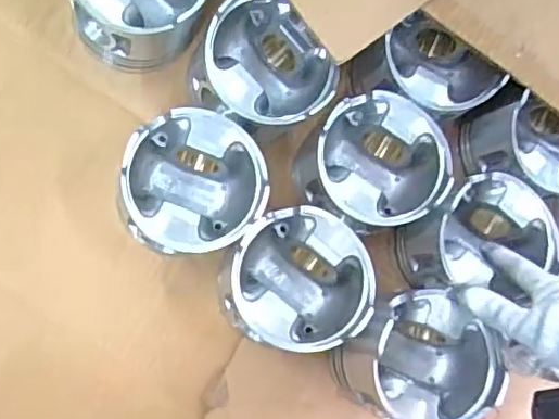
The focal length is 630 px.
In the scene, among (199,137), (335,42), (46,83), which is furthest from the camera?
(335,42)

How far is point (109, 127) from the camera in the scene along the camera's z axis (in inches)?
21.52

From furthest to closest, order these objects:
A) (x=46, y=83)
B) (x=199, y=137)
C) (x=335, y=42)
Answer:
(x=335, y=42) > (x=46, y=83) > (x=199, y=137)

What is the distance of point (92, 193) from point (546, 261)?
39.2cm

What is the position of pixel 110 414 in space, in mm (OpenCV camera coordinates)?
(-145, 176, 530)

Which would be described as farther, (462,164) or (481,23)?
(462,164)

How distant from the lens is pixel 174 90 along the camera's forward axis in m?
0.565

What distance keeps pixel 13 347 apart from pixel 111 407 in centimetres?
9.8

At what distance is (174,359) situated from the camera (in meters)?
0.545

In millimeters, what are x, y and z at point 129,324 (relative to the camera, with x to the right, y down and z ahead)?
(-131, 100, 541)

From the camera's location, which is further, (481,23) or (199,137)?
(481,23)

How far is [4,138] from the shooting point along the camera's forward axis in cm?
52.8

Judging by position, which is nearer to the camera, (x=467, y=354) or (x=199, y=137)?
(x=199, y=137)

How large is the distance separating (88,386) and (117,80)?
0.270m

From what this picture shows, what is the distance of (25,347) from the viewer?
1.704 feet

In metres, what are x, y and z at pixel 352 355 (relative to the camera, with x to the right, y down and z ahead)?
(0.061, 0.125, 0.548)

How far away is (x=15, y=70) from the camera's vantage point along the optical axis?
0.535 metres

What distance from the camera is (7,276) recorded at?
0.518m

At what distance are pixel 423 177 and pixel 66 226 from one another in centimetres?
30.7

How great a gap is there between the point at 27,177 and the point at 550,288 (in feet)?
1.404

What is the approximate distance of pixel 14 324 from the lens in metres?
0.519

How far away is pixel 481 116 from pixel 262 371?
0.988ft

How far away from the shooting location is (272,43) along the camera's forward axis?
0.559 m
